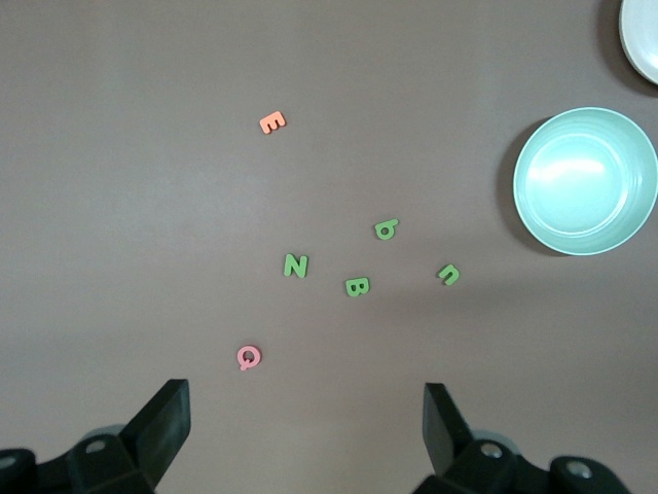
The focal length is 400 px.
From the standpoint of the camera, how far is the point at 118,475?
0.09m

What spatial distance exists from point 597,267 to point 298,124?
0.48 meters

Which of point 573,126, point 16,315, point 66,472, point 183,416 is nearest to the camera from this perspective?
point 66,472

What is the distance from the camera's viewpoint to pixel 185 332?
582mm

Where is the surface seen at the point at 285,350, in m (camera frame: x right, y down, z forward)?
(-0.069, 0.145, 0.585)

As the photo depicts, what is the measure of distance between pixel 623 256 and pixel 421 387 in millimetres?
349

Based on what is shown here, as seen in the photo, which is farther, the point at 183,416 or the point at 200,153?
the point at 200,153

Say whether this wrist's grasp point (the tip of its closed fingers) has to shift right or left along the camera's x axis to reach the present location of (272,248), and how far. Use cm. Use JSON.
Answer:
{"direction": "left", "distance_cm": 7.4}

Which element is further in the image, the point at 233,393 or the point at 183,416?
the point at 233,393

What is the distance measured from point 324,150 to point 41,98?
40.1cm

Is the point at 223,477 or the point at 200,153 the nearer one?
the point at 200,153

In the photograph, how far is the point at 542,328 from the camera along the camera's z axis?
22.88 inches

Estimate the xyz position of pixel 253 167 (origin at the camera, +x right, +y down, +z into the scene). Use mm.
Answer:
(-111, -118, 560)

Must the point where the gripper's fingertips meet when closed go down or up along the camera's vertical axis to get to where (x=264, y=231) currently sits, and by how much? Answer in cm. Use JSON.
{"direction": "up", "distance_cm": 9.1}

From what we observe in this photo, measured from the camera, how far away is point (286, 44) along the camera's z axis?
0.54m

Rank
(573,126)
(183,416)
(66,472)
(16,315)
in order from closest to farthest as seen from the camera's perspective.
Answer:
(66,472), (183,416), (573,126), (16,315)

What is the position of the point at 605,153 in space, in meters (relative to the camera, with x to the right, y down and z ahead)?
(0.382, -0.136, 0.552)

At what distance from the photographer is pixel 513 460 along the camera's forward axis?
0.10 meters

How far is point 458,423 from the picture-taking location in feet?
0.39

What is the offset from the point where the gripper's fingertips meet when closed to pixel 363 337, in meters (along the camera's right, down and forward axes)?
(0.056, 0.063, 0.418)

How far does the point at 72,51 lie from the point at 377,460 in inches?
28.80

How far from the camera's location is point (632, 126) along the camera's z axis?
52.9cm

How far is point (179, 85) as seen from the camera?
549mm

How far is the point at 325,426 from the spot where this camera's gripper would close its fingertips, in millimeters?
475

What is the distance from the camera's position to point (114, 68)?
547 mm

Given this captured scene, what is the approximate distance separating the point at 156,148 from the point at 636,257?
2.311 feet

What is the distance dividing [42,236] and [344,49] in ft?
1.65
